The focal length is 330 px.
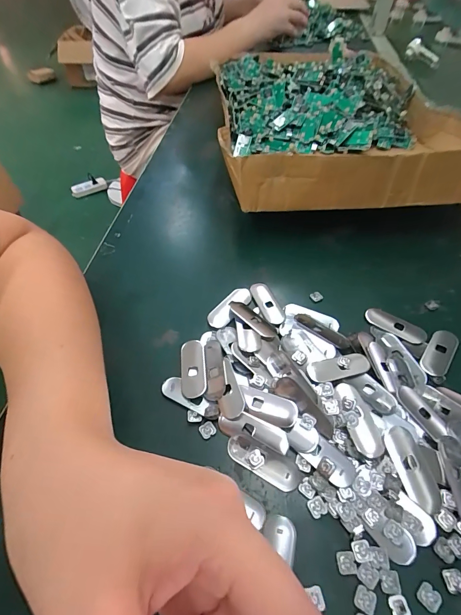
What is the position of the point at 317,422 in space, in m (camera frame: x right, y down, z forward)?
(0.060, 0.079, 0.230)

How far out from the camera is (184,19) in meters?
0.681

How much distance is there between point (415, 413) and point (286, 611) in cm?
17.7

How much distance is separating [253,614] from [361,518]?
0.130 m

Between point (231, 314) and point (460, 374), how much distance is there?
18.8 cm

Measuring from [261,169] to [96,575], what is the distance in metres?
0.302

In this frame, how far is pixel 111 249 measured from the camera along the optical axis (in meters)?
0.355

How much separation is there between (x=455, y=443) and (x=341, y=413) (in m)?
0.073

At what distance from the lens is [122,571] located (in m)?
0.096

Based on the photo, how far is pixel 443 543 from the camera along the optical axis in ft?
0.626

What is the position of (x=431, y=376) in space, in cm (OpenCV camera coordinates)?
(15.4, 5.3, 25.7)

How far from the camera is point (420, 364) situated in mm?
264

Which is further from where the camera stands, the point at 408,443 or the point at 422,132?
the point at 422,132

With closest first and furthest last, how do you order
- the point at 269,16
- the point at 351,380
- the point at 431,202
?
1. the point at 351,380
2. the point at 431,202
3. the point at 269,16

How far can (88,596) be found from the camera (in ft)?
0.306

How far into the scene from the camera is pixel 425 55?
70.1 cm

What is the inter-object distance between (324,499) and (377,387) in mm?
87

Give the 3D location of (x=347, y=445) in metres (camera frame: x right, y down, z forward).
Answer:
(0.078, 0.092, 0.221)

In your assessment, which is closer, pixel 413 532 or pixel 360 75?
pixel 413 532

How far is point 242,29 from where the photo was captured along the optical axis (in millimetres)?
686

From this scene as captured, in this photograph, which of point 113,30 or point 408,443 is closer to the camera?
point 408,443

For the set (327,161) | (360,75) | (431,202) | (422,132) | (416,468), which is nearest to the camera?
(416,468)

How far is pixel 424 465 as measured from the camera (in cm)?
21.1
